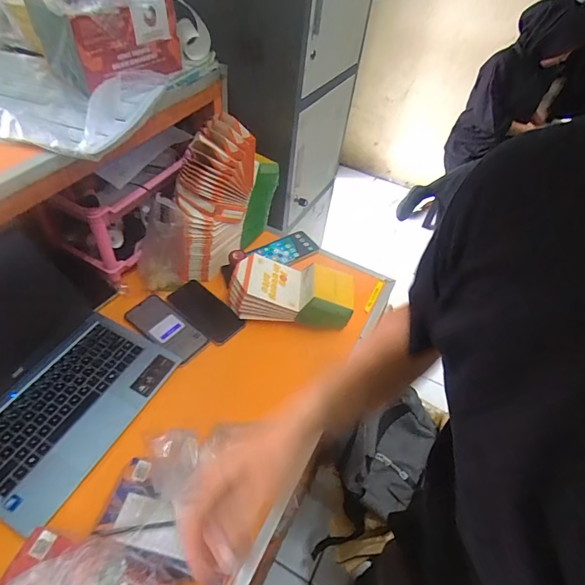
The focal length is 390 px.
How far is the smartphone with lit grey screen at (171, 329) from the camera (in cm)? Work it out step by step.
Opposite edges: (137, 304), (195, 355)
Real size ~ 14.9 cm
Size in the image = sqrt((195 - 137)**2 + (355 - 304)**2) = 77 px
Distance from the camera = focal length * real size / size in the image = 390 * 14.9 / 77 = 75.5 cm
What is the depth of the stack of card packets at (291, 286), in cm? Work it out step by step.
Opposite edges: (228, 283), (354, 298)
Real size ~ 25.5 cm
Size in the image = sqrt((354 - 228)**2 + (298 - 283)**2) = 127 px
Distance from the camera = focal length * real size / size in the image = 390 * 25.5 / 127 = 78.3 cm
